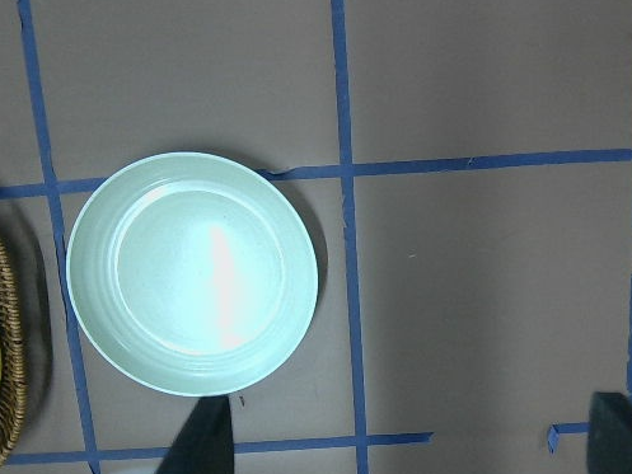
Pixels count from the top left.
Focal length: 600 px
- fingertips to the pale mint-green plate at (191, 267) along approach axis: 32.5 cm
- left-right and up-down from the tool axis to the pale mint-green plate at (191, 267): Left 16.2 cm; down 3.1 cm
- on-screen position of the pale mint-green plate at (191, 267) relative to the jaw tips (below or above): Above
